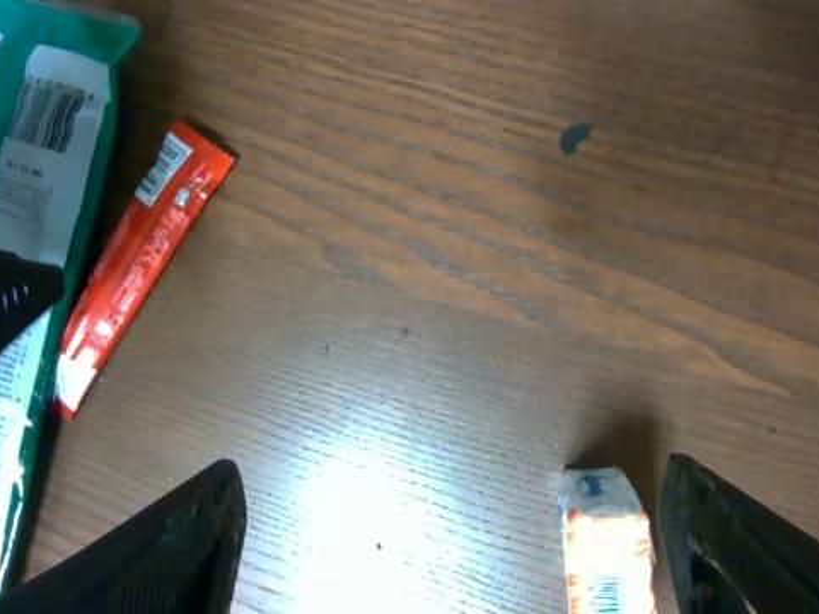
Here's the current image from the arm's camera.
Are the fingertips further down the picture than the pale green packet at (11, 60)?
Yes.
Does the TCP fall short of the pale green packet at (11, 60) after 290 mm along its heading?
no
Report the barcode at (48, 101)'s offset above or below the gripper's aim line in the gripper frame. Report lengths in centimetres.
Go 5.1 cm up.
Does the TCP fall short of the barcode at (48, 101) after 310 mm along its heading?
no
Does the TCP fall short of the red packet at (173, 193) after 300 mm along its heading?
no
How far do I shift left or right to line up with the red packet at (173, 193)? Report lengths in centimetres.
Should be 12.6 cm left.
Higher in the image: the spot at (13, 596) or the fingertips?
In the image, the fingertips appear higher than the spot at (13, 596).
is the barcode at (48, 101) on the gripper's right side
no
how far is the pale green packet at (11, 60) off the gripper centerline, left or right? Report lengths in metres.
Something like 0.207 m left.
